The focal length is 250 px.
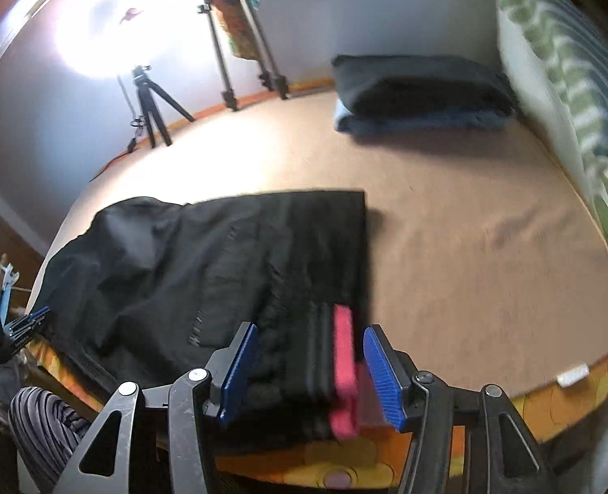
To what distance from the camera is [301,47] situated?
0.38 meters

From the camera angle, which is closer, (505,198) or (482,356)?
(482,356)

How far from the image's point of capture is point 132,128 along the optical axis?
50.2cm

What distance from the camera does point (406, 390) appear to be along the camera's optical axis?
0.06m

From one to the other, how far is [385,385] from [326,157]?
255mm

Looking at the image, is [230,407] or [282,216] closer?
[230,407]

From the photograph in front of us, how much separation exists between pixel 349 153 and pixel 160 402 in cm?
28.6

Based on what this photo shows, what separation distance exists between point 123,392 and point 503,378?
20.6cm

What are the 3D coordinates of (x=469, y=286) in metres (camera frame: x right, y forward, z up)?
(0.123, 0.155, -0.028)

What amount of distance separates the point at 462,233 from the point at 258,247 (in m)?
0.17

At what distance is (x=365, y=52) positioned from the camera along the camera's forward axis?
373 mm

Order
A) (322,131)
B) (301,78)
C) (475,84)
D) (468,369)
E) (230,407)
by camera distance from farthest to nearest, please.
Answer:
1. (301,78)
2. (322,131)
3. (475,84)
4. (468,369)
5. (230,407)

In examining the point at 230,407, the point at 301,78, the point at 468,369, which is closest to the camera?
the point at 230,407

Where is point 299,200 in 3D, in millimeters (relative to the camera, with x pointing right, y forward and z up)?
(-4, 218, 41)

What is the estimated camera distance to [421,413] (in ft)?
0.18

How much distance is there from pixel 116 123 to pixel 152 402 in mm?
739

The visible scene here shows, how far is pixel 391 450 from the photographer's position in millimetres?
114

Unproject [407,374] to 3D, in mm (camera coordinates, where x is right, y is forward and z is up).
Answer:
(35, 72, -43)

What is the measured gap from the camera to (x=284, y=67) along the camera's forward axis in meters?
0.41

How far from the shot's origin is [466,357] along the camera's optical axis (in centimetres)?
13.0

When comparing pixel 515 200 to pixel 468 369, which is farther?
pixel 515 200

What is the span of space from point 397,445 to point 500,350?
0.10 metres

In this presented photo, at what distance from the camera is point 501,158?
20.7 centimetres
